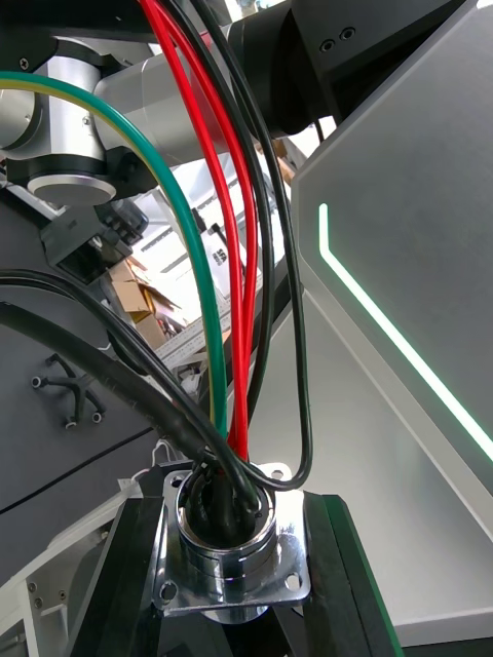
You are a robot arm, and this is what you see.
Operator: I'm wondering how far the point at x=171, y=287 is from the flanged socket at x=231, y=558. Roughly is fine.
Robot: 3594 mm
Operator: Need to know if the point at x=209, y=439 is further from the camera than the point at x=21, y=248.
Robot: No
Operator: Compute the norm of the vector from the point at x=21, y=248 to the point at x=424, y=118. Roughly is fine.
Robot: 2607 mm
